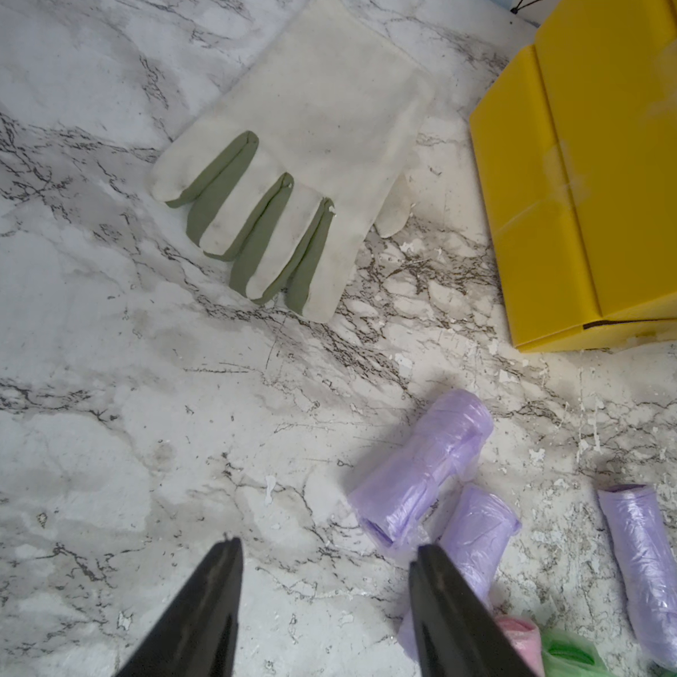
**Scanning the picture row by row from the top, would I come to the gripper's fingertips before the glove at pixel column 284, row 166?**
no

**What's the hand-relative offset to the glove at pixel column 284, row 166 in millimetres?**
27mm to the left, 68mm up, 235mm forward

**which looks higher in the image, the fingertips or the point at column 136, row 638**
the fingertips

